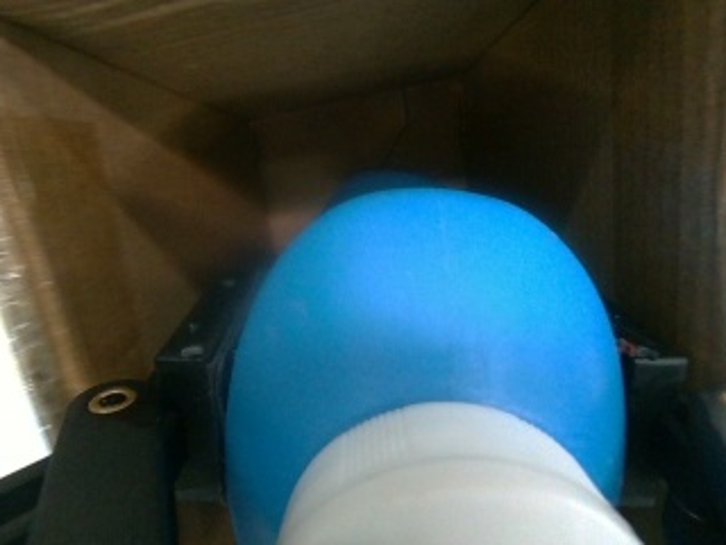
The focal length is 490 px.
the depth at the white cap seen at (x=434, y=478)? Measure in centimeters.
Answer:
5.0 cm
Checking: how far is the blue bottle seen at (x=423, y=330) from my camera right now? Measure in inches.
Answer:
2.6 in
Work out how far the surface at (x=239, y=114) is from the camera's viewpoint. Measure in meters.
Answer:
0.231 m
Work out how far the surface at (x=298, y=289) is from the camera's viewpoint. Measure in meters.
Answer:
0.072 m
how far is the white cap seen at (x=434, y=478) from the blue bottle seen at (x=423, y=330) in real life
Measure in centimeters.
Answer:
2.1 cm
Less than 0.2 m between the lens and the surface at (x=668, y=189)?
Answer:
Yes
